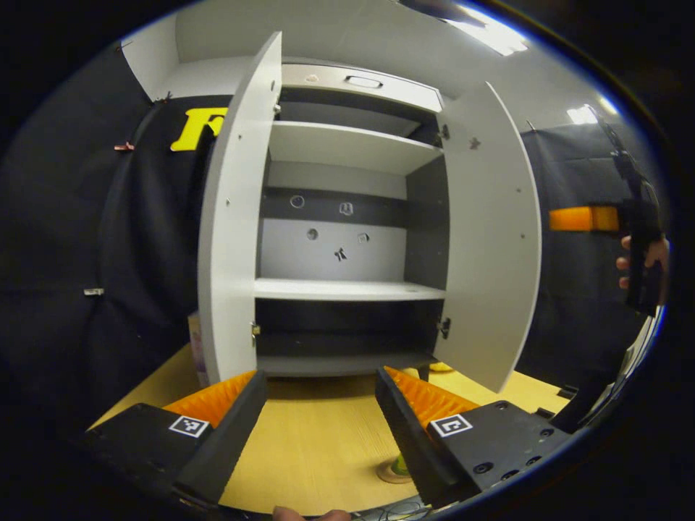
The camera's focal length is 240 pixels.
[request] Estimate how far from the lens the spot at (159, 221) is.
[reply] 69.9 centimeters
[request] Tell which is farther away: the spot at (362, 346) or the spot at (494, 227).
[reply] the spot at (362, 346)
[request] How far away does the spot at (310, 183) sit from the point where this was shot?
[reply] 72.1 centimeters
[request] I need to know if the spot at (261, 278) is closer than 200 centimeters to the camera. Yes or no?
[reply] yes
[request] What's the camera depth reading for the spot at (147, 261)?
[reply] 68.0 centimeters
[request] Quick one: depth of the spot at (434, 310)?
[reply] 60.7 centimeters
